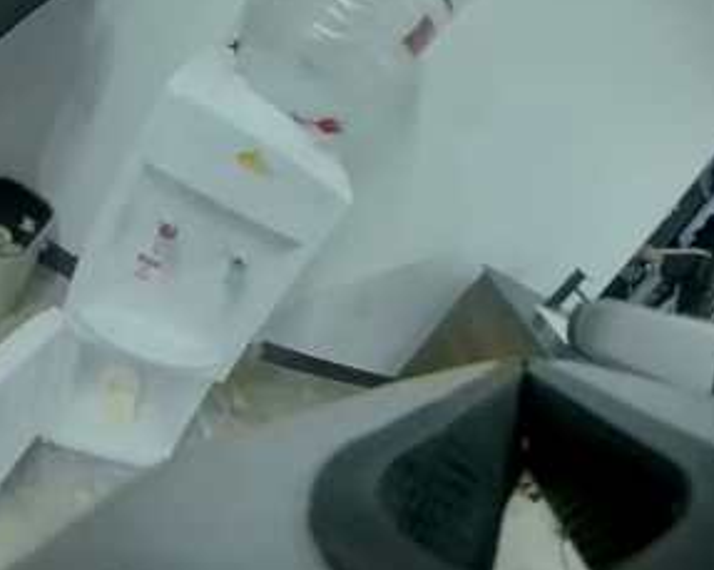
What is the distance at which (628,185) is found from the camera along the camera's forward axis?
3.909ft

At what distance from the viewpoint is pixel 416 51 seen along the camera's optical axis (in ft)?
1.583

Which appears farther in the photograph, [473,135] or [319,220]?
[473,135]

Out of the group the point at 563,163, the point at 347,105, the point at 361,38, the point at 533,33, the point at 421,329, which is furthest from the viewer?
the point at 421,329

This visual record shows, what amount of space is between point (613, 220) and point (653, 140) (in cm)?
38.3

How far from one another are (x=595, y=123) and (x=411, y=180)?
26.34 inches

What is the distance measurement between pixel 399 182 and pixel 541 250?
0.657 meters

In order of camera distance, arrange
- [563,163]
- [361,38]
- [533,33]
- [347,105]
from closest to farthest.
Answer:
[361,38]
[347,105]
[533,33]
[563,163]

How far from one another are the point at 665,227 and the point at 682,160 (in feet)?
2.752

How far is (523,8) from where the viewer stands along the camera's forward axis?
0.731 meters

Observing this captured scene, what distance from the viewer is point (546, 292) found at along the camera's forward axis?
1470mm

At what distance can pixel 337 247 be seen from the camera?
111.5cm

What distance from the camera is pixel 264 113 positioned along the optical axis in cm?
49.2

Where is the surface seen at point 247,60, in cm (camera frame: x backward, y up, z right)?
(-48.0, 29.1, -17.0)

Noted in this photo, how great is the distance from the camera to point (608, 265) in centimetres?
147.1

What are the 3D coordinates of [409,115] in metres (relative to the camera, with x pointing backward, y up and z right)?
(-0.897, 0.426, 0.114)

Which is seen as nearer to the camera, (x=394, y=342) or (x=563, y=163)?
(x=563, y=163)

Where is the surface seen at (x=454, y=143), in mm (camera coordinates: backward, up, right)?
(-963, 386, 252)

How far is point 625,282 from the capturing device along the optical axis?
2.073 m

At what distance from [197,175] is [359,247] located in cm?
68.9

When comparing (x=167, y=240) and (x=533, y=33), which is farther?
(x=533, y=33)

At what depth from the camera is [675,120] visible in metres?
1.026

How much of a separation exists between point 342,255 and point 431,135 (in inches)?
16.89
